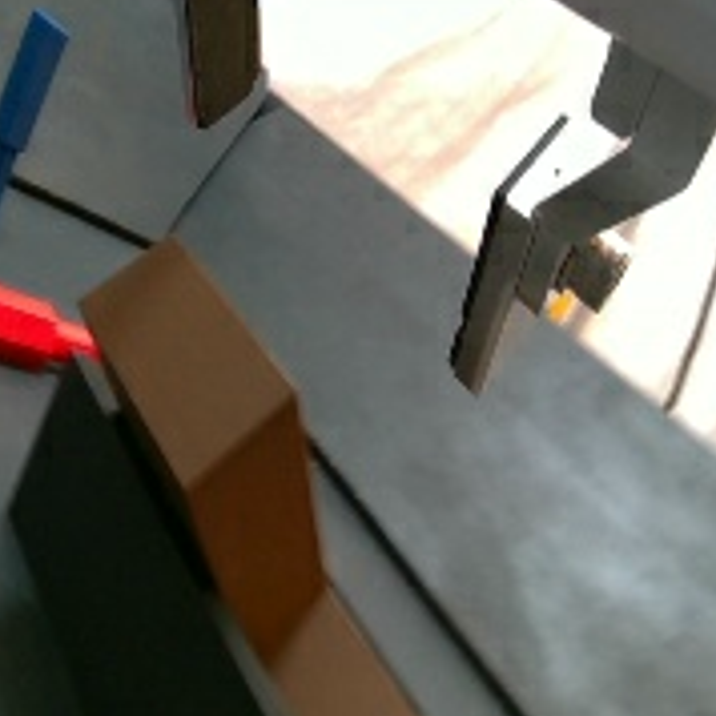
the depth at the surface at (516, 641)? Spell it out. thirty-five centimetres
Would you say the surface at (215, 2) is behind the surface at (275, 581), depth-wise, from the camera's view? no
How far into the scene is the surface at (327, 621), counting from the camera? Spell it out. nineteen centimetres
Check the photo: how much farther is the surface at (231, 150) than the surface at (146, 685)? Spell it out. forty-seven centimetres
Depth to the surface at (524, 697), please. Spell it out. thirty-four centimetres
